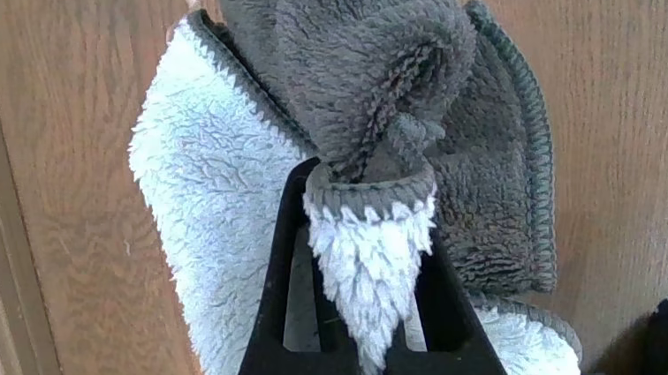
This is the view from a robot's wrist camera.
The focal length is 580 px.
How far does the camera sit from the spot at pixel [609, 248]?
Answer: Approximately 52.5 cm.
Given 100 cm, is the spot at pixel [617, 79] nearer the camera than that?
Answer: yes
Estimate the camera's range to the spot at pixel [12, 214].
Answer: Estimated at 46.4 cm.
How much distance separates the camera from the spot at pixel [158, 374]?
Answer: Estimated at 55.8 cm.
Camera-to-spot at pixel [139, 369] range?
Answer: Approximately 55.4 cm.
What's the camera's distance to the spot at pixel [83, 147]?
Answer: 46.2 cm, roughly.
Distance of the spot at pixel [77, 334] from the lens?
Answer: 53.4 cm, roughly.
